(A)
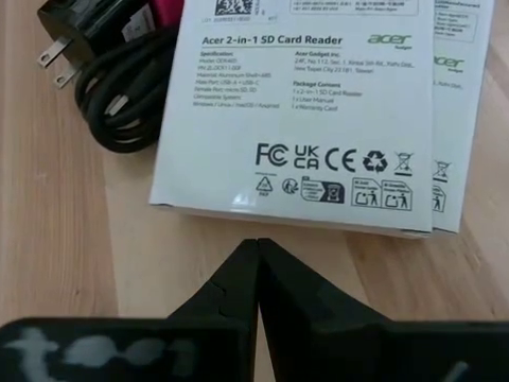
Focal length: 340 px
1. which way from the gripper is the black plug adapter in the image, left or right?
left
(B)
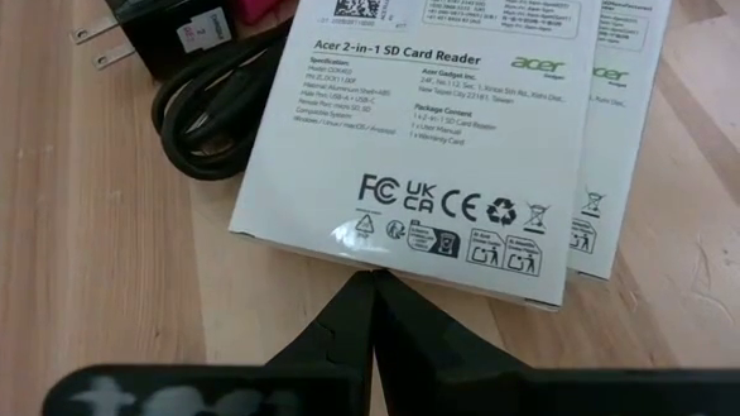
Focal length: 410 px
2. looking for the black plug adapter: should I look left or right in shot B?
left
